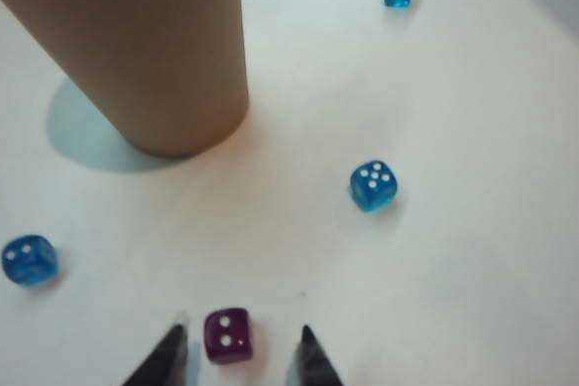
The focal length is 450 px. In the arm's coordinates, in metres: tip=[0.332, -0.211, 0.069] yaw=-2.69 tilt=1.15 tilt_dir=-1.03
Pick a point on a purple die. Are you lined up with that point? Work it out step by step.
Purple die: pixel (227, 325)
Where the gripper would land if lowered vertically: (273, 378)
Error right in the picture: about -0.011 m
Error up in the picture: about 0.010 m
Picture right, in the arm's axes = (cos(yaw), sin(yaw)) = (cos(-2.69), sin(-2.69)) = (-0.900, -0.436)
Picture up, in the arm's axes = (-sin(yaw), cos(yaw)) = (0.436, -0.900)
Move = error right * picture right + error up * picture up = -0.011 * (-0.900, -0.436) + 0.010 * (0.436, -0.900) = (0.014, -0.004) m
Goal = tip + move = (0.332, -0.211) + (0.014, -0.004) = (0.346, -0.215) m
Length of the move = sqrt(0.014^2 + (-0.004)^2) = 0.015 m
Lined up (within 0.02 m)? 0.015 < 0.02, so yes
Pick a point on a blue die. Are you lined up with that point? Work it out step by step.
Blue die: pixel (372, 184)
Where the gripper would land if lowered vertically: (273, 378)
Error right in the picture: about 0.032 m
Error up in the picture: about 0.052 m
Picture right, in the arm's axes = (cos(yaw), sin(yaw)) = (cos(-2.69), sin(-2.69)) = (-0.900, -0.436)
Picture up, in the arm's axes = (-sin(yaw), cos(yaw)) = (0.436, -0.900)
Move = error right * picture right + error up * picture up = 0.032 * (-0.900, -0.436) + 0.052 * (0.436, -0.900) = (-0.006, -0.061) m
Goal = tip + move = (0.332, -0.211) + (-0.006, -0.061) = (0.326, -0.272) m
Length of the move = sqrt((-0.006)^2 + (-0.061)^2) = 0.061 m
Lined up (within 0.02 m)? 0.061 >= 0.02, so no
